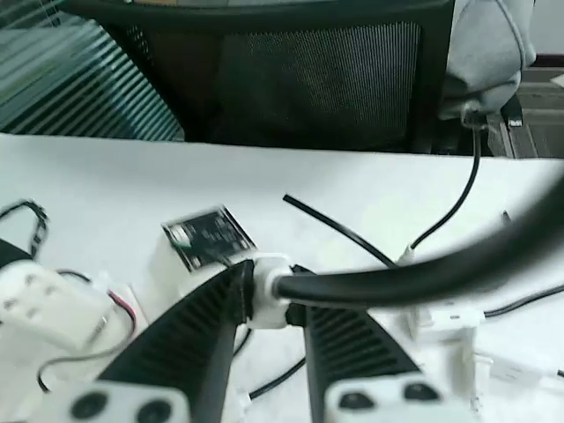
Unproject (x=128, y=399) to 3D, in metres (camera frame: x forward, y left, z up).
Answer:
(0.072, 0.029, -0.034)

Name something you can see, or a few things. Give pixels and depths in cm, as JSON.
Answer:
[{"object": "white two-prong plug", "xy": [262, 279], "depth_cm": 12.7}, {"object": "dark chair", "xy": [308, 79], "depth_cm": 52.7}]

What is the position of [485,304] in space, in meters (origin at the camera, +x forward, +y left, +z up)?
(0.323, -0.158, -0.075)

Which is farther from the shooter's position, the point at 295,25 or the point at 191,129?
the point at 191,129

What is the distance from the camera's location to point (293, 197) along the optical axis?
0.431 metres

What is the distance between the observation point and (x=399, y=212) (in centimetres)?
40.2

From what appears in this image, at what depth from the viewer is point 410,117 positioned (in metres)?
0.537

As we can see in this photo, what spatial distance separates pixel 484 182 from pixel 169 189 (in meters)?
0.348

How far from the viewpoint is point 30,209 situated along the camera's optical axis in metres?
0.471

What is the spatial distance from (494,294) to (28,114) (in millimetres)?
826

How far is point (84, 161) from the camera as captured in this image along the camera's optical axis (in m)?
0.527

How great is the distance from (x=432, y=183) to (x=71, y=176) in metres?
0.436

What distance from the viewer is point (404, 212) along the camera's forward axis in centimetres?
40.1

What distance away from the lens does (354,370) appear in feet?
0.275

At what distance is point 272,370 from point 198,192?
0.752 feet

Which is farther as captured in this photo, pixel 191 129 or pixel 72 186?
pixel 191 129

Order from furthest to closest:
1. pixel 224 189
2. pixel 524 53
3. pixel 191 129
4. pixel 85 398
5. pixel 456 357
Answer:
pixel 191 129
pixel 524 53
pixel 224 189
pixel 456 357
pixel 85 398

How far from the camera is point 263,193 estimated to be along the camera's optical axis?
0.444m
